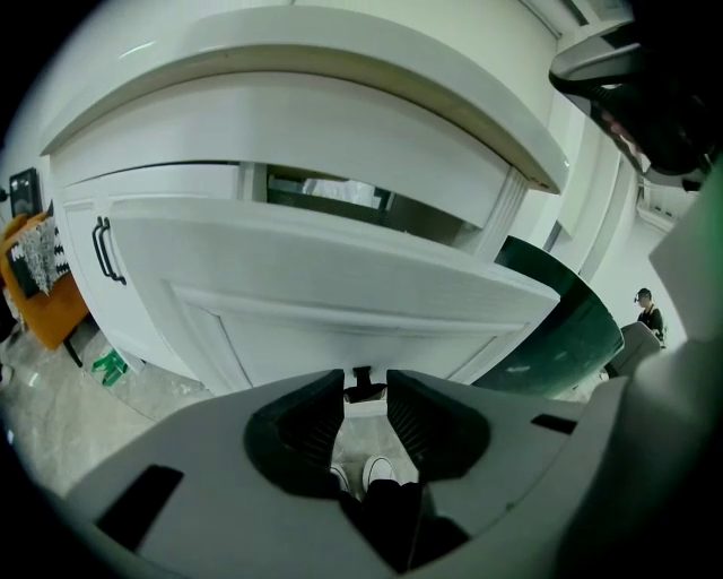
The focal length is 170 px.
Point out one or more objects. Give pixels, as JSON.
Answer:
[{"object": "white panelled drawer", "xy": [339, 293]}]

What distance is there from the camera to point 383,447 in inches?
15.65
